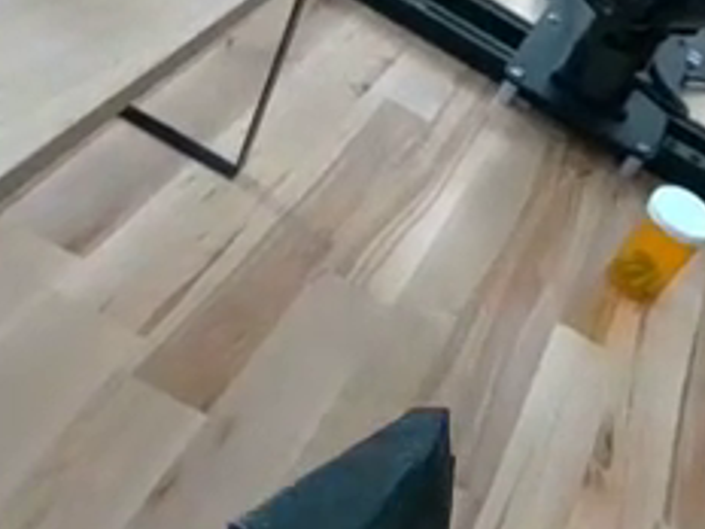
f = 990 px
Say the depth of the spot at x=192, y=527. (Unit: millimeters) Format: JSON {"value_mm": 432}
camera to the spot at x=420, y=44 distance pls
(Unit: millimeters) Format: JSON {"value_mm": 739}
From the camera, how far is the spot at x=621, y=4, in millimeters? Format: JSON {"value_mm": 667}
Tell me the distance between the spot at x=560, y=424 and the spot at x=278, y=436. (Unit: millimeters) Format: JSON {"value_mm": 155}
The spot at x=682, y=494 is further than the spot at x=369, y=445 by how much, in millimeters? Format: JSON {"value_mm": 421}
What is the depth value of the spot at x=560, y=424, in millimeters? Format: JSON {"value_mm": 527}
The spot at x=278, y=436: more than 700 millimetres from the lens or not? Format: JSON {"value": false}
